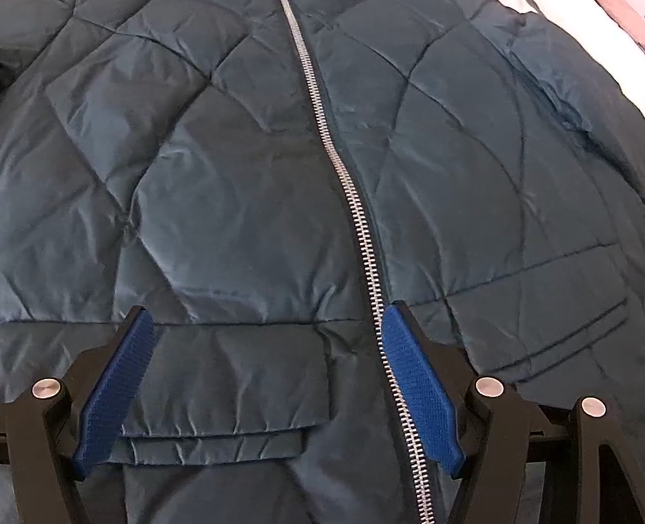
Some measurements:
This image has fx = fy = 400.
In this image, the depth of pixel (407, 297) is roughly 0.19 meters.
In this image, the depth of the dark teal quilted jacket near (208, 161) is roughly 0.18 meters.
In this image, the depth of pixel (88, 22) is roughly 0.21 meters.
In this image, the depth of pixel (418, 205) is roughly 0.21 meters.
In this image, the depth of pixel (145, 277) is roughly 0.16 meters.
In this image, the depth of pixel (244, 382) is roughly 0.15 meters.
